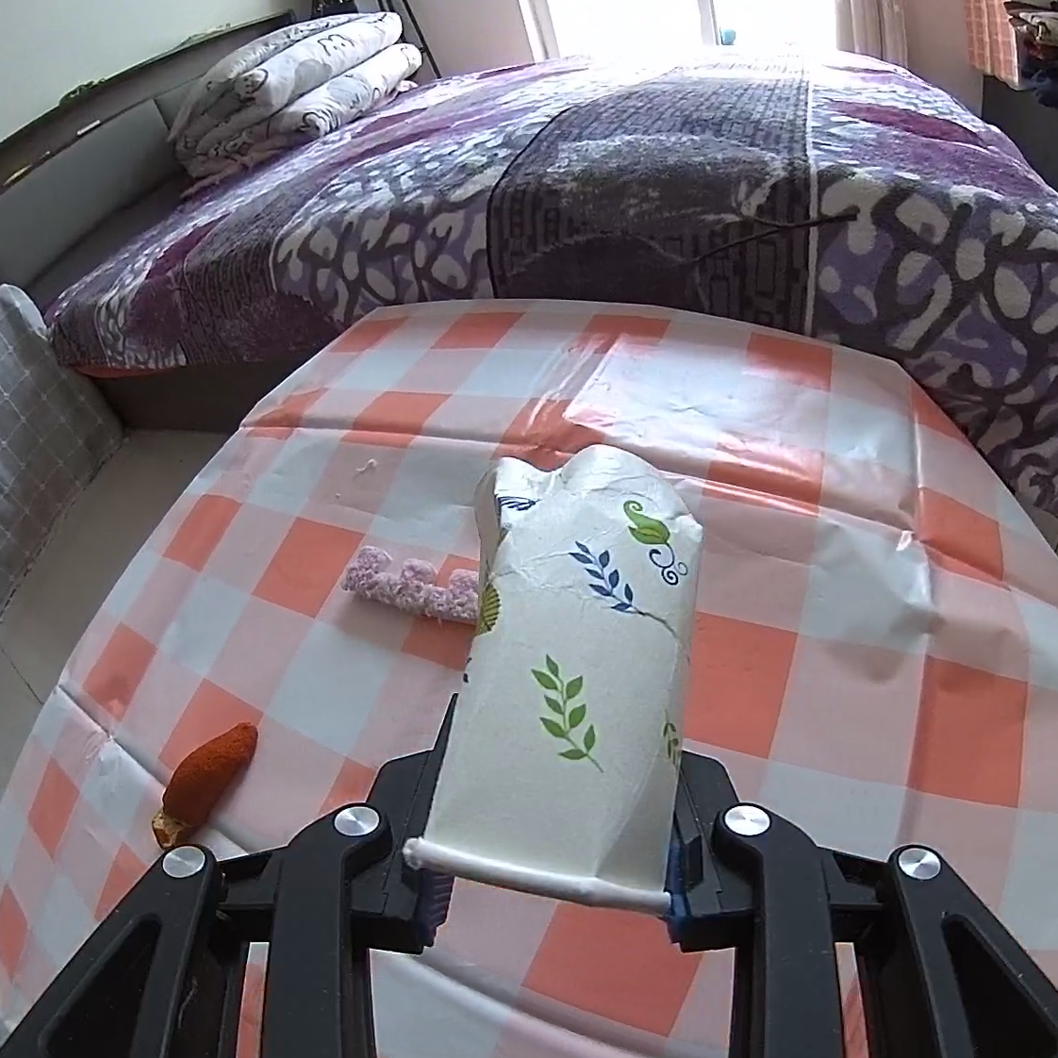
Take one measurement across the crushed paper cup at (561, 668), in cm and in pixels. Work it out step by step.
True size: about 3.4 cm
Edges: (470, 650), (685, 694)
Size in pixels = sqrt((685 - 470)^2 + (694 - 650)^2) = 219 px
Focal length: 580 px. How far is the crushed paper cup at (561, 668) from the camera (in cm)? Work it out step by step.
Distance from the camera = focal length * true size / size in pixels = 580 * 3.4 / 219 = 9.0 cm
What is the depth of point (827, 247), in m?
0.33
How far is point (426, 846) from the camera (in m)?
0.07
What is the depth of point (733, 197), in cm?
34.5
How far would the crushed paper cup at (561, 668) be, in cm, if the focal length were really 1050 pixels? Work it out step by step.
Distance from the camera = focal length * true size / size in pixels = 1050 * 3.4 / 219 = 16.3 cm
